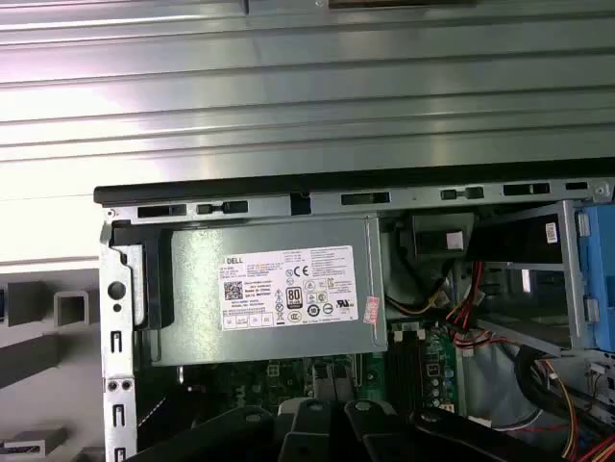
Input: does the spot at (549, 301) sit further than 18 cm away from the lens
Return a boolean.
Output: True
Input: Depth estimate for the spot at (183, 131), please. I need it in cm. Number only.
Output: 38.0
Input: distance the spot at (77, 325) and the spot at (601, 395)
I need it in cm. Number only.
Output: 50.7
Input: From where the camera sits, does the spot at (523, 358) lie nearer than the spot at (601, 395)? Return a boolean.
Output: True
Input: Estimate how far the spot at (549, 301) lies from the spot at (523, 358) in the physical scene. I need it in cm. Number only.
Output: 8.4
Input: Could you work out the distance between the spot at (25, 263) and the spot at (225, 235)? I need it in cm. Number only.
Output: 28.0
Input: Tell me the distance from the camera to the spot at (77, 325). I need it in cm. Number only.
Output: 36.3
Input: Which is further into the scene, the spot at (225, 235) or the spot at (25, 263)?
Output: spot at (25, 263)
